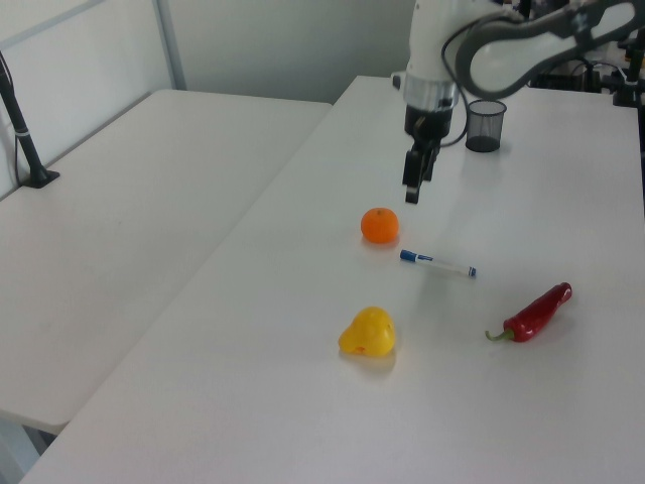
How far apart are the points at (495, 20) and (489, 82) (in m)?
0.090
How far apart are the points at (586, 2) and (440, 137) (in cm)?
29.1
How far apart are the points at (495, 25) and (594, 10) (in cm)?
11.9
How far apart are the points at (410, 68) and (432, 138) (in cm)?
11.7
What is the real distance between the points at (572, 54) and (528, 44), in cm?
5.9
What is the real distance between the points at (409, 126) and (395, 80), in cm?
8.7
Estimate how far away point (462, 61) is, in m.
0.831
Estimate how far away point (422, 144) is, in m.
0.991
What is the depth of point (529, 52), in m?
0.794
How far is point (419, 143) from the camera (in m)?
0.992
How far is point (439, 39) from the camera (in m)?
0.889
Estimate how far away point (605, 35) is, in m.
0.776
